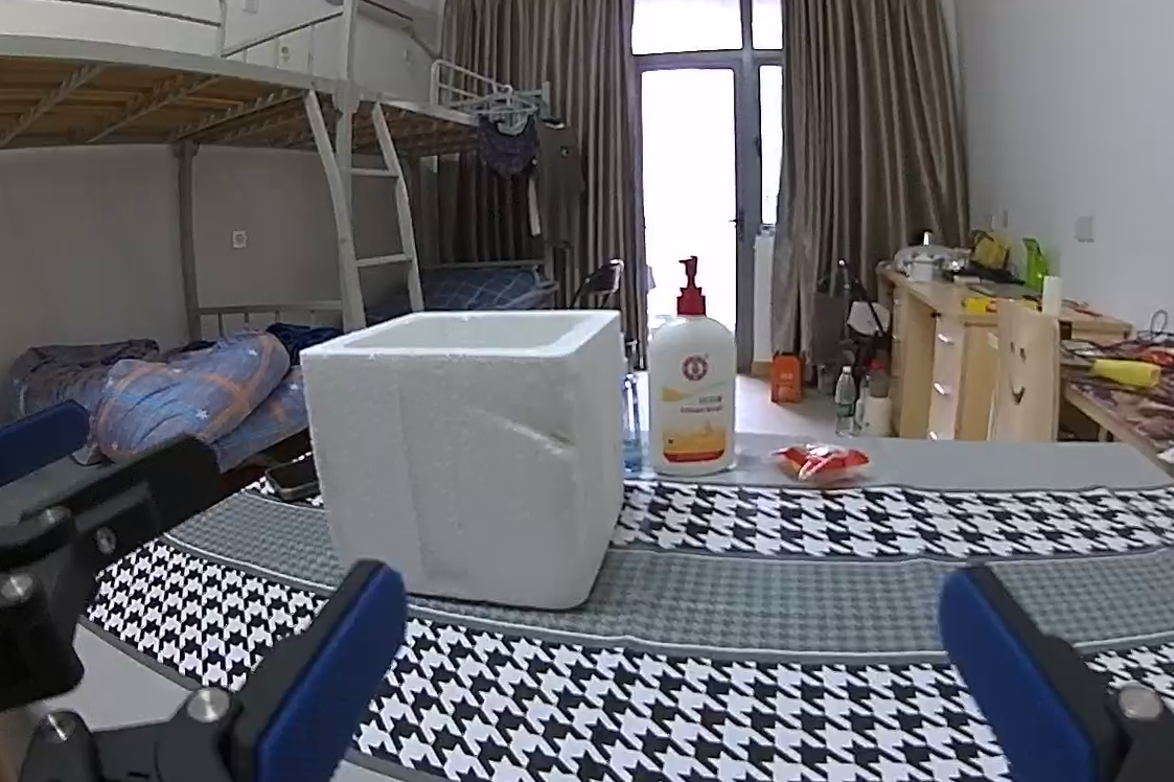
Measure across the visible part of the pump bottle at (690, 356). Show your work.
Real size: about 19.5 cm
Edges: (690, 257), (692, 474)
Size in pixels = sqrt((692 - 690)^2 + (474 - 257)^2) = 217 px
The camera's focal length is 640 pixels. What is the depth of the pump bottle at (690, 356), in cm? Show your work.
Distance = focal length * real size / size in pixels = 640 * 19.5 / 217 = 57.5 cm
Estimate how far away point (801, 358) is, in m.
3.71
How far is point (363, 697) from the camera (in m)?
0.09
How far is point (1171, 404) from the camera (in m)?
0.76
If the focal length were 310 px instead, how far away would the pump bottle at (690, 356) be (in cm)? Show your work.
Distance = focal length * real size / size in pixels = 310 * 19.5 / 217 = 27.9 cm
